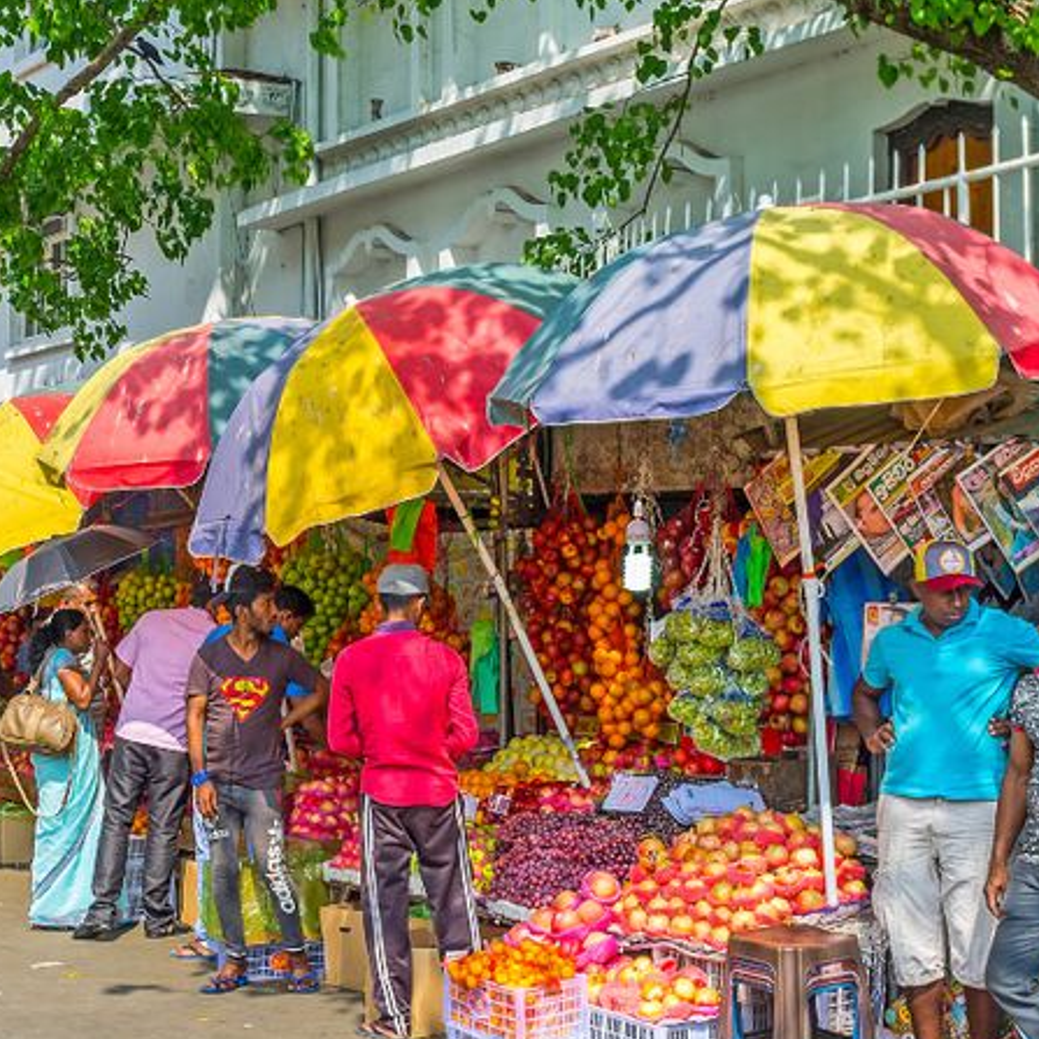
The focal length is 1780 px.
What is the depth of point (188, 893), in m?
10.18
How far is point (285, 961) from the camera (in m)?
8.73
